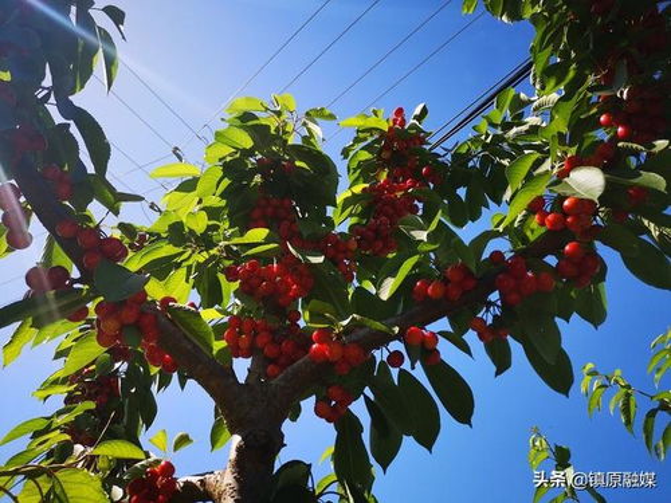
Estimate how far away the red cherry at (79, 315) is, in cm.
57.0
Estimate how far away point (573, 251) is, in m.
0.571
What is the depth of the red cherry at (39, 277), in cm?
53.2
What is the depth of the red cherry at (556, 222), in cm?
57.2
